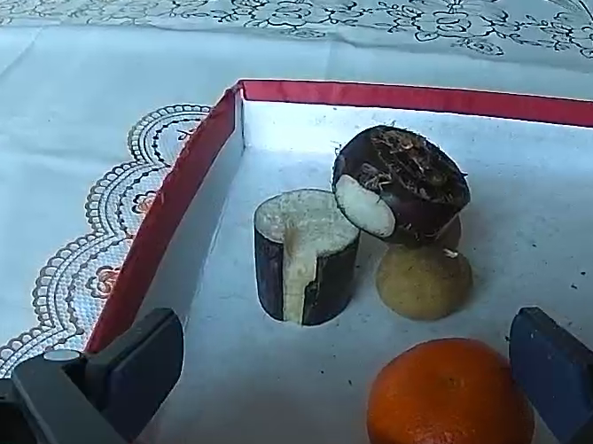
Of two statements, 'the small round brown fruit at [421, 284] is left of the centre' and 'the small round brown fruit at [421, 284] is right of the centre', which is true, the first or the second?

The second

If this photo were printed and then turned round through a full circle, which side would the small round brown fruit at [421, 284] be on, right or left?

Right

